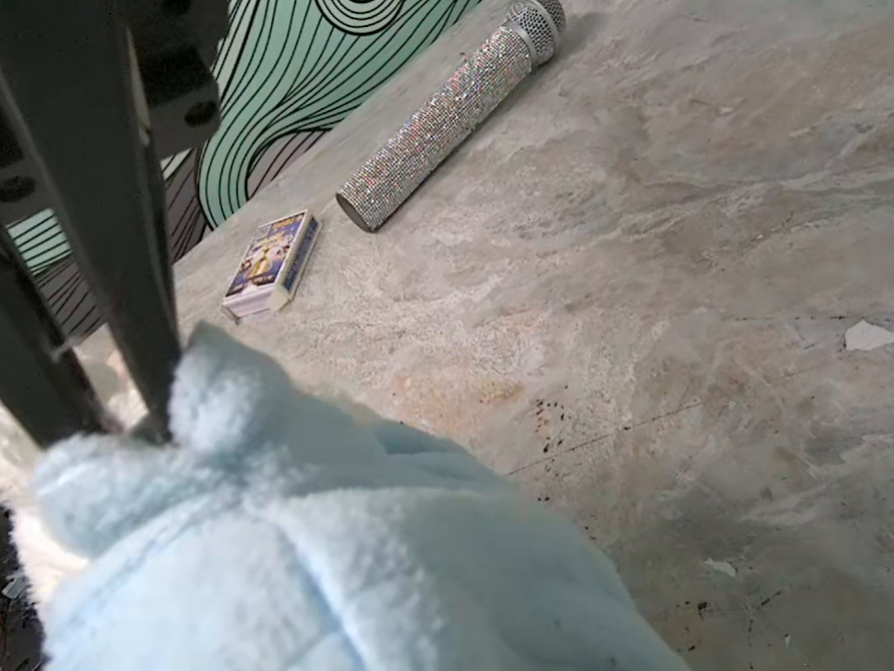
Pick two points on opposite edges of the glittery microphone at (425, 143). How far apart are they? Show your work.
Physical size ≈ 22.8 cm
Endpoints: (354, 221), (558, 1)
Size in pixels = sqrt((558 - 354)^2 + (221 - 1)^2) = 300 px
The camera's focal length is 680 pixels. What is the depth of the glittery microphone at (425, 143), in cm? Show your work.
Depth = focal length * physical size / size in pixels = 680 * 22.8 / 300 = 51.7 cm
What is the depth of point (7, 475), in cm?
9.4
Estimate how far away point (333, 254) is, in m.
0.535
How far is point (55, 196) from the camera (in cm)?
9.1
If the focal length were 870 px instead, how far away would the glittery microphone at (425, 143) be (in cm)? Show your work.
Depth = focal length * physical size / size in pixels = 870 * 22.8 / 300 = 66.1 cm
